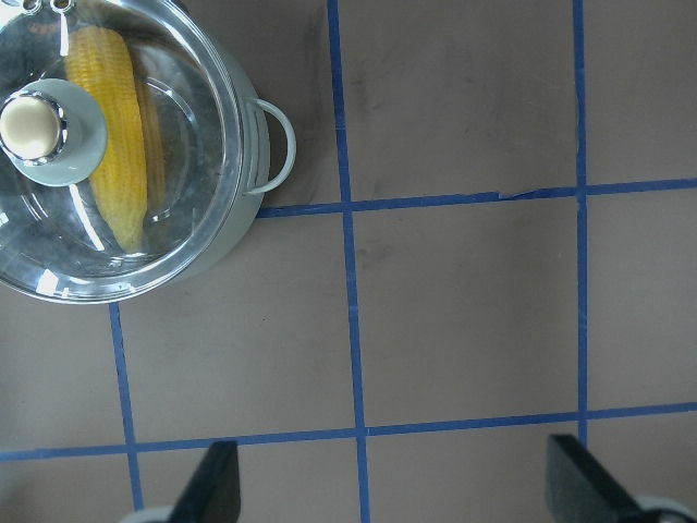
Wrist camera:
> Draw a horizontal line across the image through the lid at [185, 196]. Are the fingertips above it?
No.
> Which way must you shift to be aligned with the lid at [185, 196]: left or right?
The lid at [185, 196]? left.
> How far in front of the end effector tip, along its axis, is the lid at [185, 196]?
0.272 metres forward.
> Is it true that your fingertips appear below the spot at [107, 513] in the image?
No.
